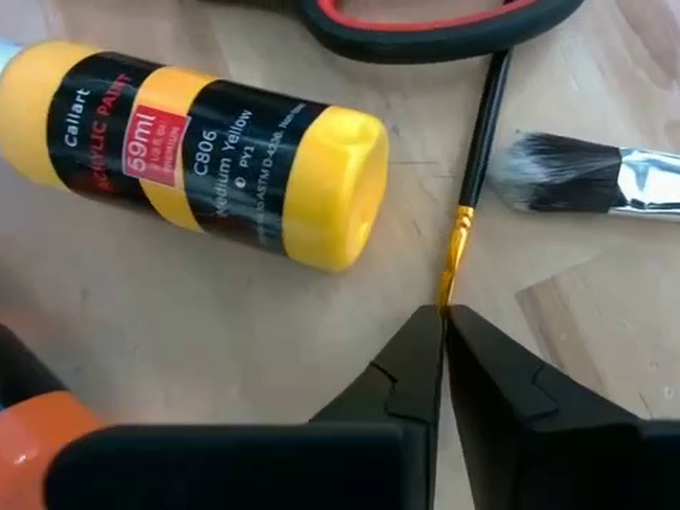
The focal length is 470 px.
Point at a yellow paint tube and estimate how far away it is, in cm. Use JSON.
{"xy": [191, 142], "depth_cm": 8.8}
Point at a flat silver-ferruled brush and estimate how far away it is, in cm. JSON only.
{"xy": [666, 182], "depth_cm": 10.3}
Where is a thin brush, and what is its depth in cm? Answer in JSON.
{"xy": [471, 159], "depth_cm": 11.3}
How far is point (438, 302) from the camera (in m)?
0.111
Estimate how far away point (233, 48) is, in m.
0.122
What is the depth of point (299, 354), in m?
0.112
